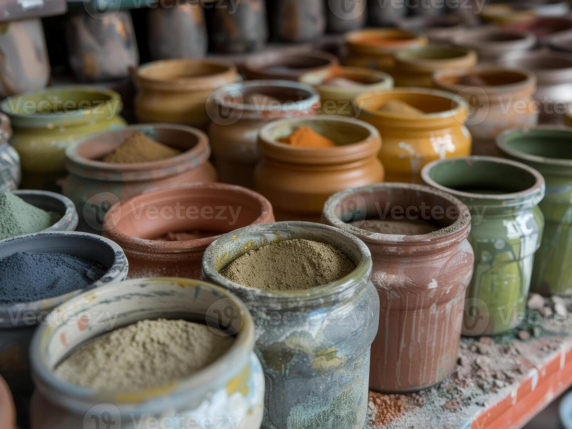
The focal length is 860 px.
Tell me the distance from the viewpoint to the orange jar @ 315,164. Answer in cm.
57.9cm
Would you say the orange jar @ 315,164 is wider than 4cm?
Yes
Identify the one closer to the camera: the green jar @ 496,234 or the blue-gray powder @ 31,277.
The blue-gray powder
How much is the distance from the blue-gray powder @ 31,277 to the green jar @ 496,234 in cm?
29.2cm
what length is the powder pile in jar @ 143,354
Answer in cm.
8.4cm
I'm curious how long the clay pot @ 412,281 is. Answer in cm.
12.3cm
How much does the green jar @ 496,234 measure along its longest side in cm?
11.9cm
